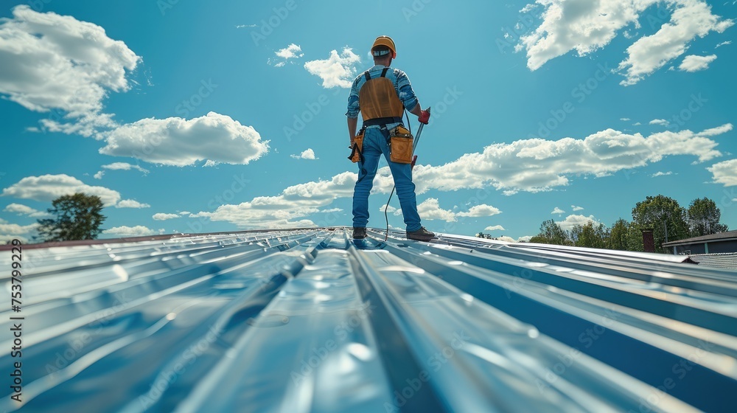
How far back from the lens is the blue denim shirt? -> ~3.76 metres.
Before the grasp: does the blue denim shirt fit within a 0.84 metres grip aperture? -> Yes.
Looking at this picture, how long is the blue jeans? -> ~0.96 metres.
